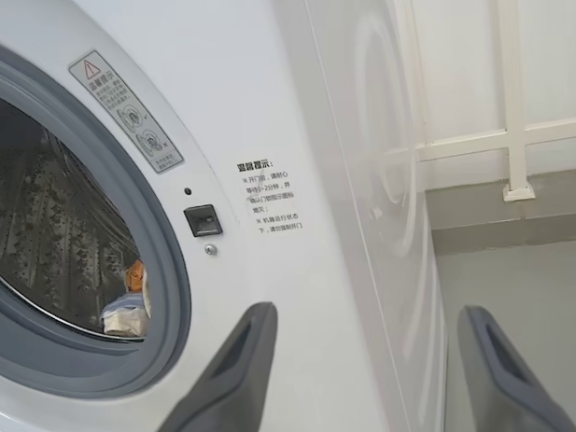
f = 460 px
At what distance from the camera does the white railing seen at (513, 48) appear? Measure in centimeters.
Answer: 83.7 cm
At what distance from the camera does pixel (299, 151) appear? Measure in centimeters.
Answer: 25.6 cm
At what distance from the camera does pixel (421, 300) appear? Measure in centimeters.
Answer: 51.6 cm
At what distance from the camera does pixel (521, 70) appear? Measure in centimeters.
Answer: 84.9 cm
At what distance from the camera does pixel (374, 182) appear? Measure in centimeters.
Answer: 37.0 cm
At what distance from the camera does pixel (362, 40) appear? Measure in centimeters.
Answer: 37.5 cm
